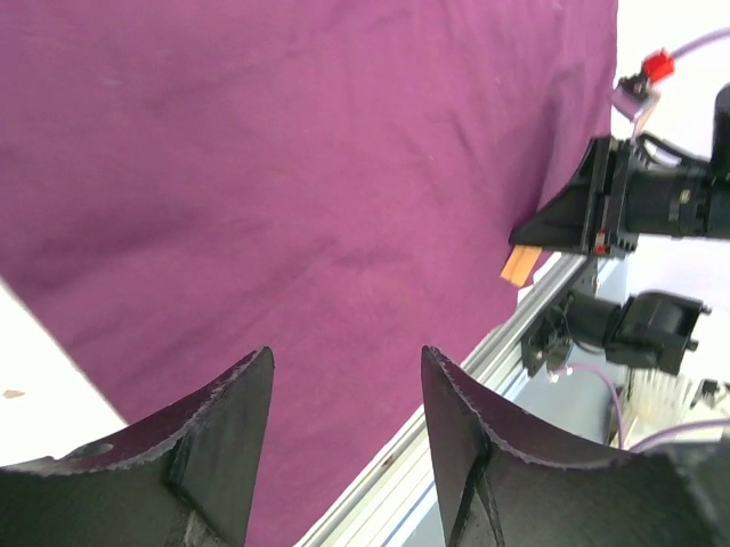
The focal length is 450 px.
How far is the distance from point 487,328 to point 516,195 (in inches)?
5.34

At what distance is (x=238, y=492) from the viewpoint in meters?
0.10

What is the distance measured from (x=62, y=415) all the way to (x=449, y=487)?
18.0cm

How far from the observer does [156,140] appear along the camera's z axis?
19.3 centimetres

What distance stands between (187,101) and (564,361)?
587mm

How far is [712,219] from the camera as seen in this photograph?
32.8cm

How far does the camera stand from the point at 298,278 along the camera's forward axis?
26.5cm

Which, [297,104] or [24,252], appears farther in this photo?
[297,104]

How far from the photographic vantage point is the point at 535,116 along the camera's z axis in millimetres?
420

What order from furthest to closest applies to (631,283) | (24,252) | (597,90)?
1. (631,283)
2. (597,90)
3. (24,252)

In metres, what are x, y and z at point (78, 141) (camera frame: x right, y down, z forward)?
(-0.116, -0.053, 0.173)

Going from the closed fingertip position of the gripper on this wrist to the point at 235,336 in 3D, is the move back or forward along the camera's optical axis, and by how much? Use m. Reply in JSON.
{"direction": "forward", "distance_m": 0.097}

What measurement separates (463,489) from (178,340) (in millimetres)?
177

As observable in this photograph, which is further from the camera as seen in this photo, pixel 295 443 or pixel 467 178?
pixel 467 178

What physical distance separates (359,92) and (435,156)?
0.282 ft

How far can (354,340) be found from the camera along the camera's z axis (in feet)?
1.03

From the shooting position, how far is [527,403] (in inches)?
22.96

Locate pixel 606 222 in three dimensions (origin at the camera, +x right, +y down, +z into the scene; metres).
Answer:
(0.192, -0.045, 0.363)

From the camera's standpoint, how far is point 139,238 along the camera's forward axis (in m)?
0.20

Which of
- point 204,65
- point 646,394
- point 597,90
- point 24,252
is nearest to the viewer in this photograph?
point 24,252

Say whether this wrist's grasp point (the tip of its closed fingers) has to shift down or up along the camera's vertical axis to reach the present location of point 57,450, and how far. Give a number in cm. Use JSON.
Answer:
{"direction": "down", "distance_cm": 5.3}

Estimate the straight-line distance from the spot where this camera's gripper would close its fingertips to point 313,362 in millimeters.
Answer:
149

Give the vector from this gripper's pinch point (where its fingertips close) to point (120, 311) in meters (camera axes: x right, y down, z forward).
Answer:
(-0.105, -0.009, 0.050)

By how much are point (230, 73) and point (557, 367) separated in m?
0.57

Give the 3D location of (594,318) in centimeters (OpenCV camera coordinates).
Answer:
(26.8, 5.0, 53.3)

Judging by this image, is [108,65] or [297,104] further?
[297,104]

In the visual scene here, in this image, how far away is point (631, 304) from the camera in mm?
510
